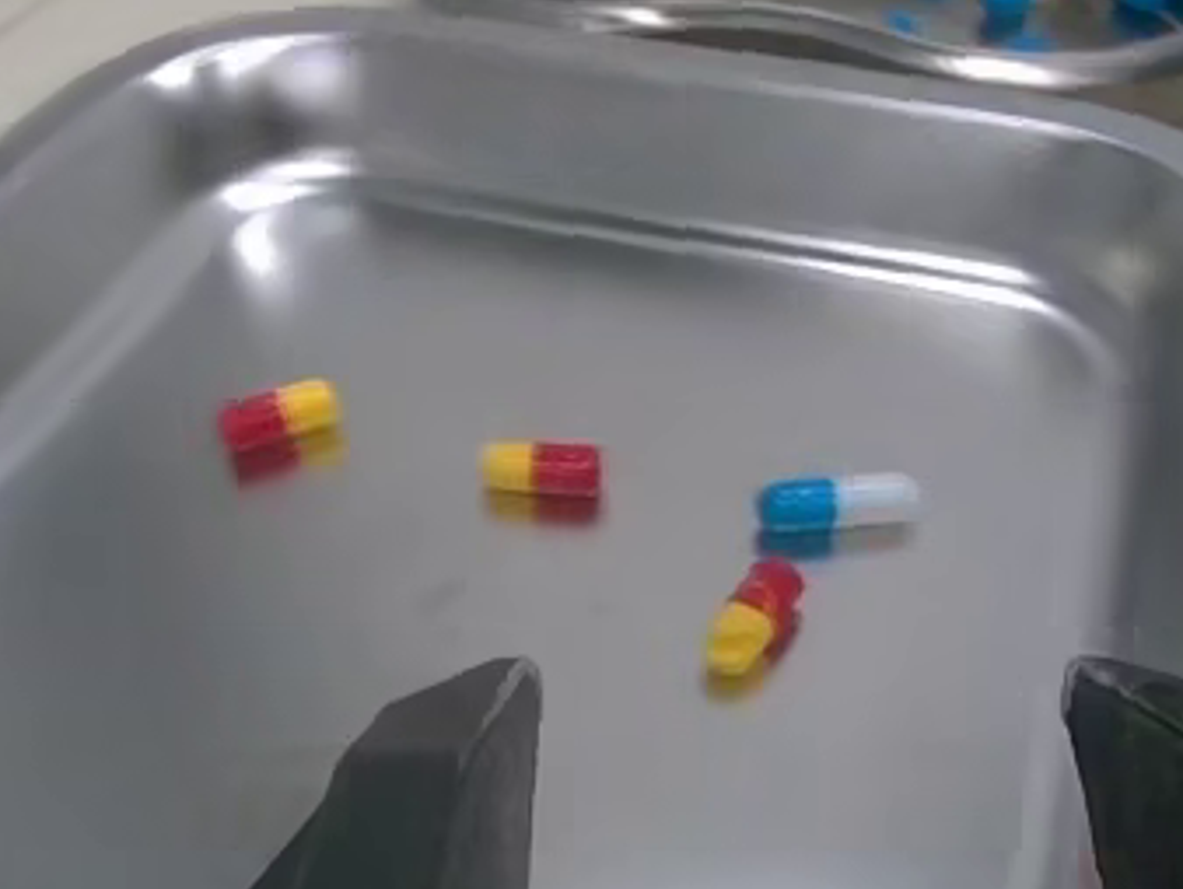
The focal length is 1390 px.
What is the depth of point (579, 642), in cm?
18.5
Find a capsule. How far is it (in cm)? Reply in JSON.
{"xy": [883, 498], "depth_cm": 19.6}
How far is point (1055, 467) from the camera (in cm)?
20.1
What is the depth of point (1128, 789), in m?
0.09
